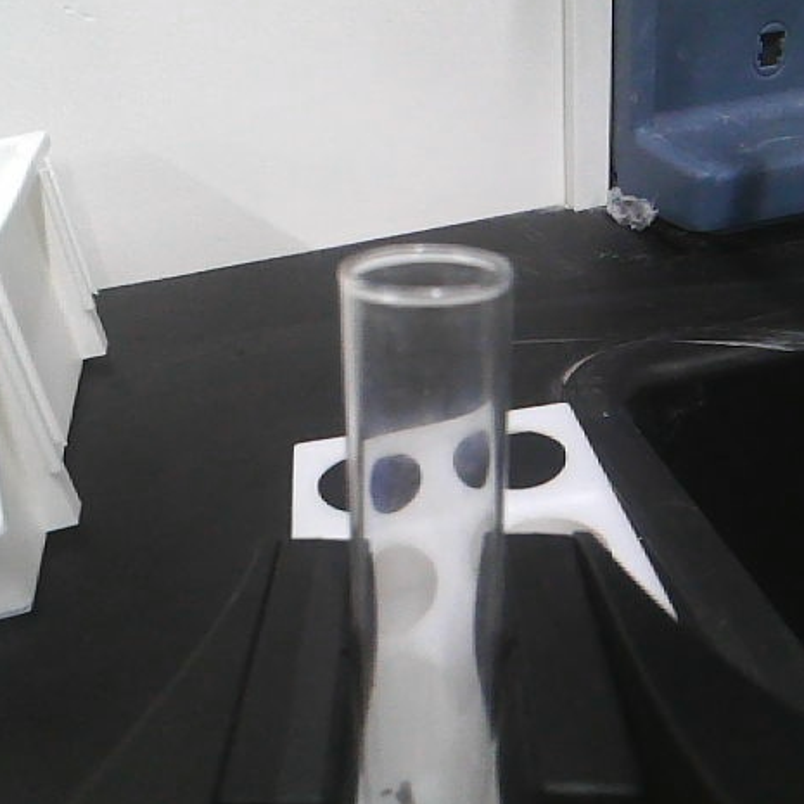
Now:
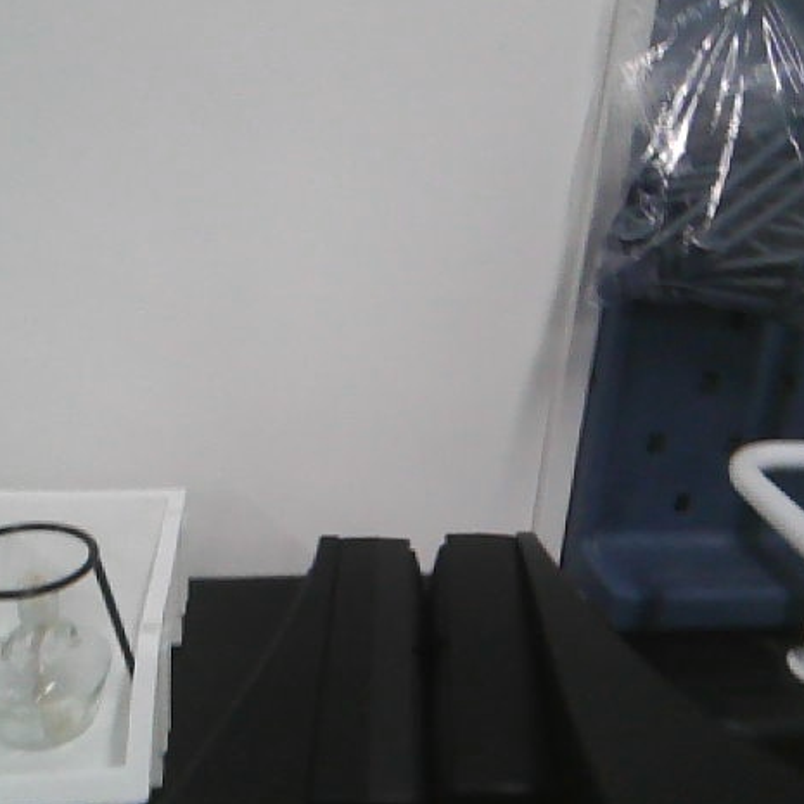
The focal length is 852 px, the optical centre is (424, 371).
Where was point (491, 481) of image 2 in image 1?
[496, 76]
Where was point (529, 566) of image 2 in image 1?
on the gripper
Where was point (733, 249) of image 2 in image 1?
out of view
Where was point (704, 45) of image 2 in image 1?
out of view
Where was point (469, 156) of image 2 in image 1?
out of view
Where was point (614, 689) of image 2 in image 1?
on the gripper
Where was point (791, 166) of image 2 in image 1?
out of view
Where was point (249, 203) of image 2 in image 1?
out of view
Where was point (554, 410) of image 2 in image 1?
out of view
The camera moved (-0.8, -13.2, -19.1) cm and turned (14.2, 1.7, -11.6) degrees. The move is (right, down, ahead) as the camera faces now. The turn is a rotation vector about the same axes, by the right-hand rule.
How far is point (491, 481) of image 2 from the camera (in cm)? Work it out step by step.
In image 1: (496, 76)
Lens distortion: small
With the camera's turn undone = (496, 76) rotated by (-14.2, -1.7, 11.6) degrees = (502, 314)
Parallax in y = 314 - 481 = -167 px
Pixels from centre = 314 - 371 = -57 px
Depth = (focal length · move down - pixels from centre · move ahead) / parallax = (852 · (-13.2) - (-57) · (-19.1)) / (-167) = (-11246.4 - 1088.7) / (-167) = -12335.1 / (-167) = 73.9 cm
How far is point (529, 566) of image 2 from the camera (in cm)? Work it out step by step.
In image 1: it moves with the camera, so can't triangulate
Estimated depth ≈ 10.9 cm
